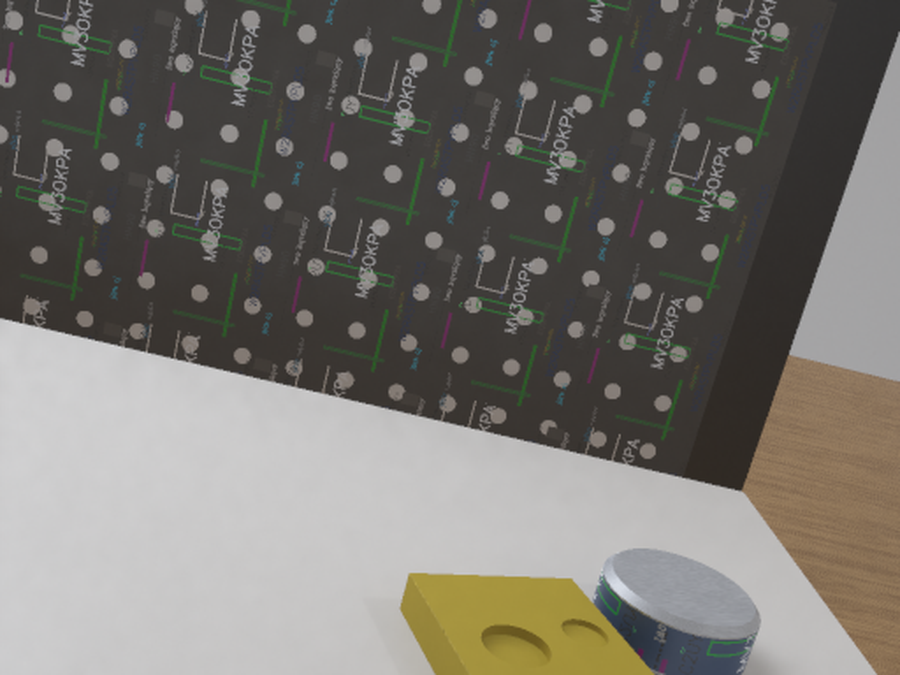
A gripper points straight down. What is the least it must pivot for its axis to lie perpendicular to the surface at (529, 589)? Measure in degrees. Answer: 0 deg
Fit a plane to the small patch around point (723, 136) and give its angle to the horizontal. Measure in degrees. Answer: 90 deg
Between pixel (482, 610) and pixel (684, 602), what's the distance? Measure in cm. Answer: 11 cm
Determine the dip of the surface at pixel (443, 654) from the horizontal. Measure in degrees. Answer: 89 deg
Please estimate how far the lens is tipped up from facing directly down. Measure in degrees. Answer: 76 deg
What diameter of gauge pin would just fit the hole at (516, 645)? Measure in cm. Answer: 3 cm
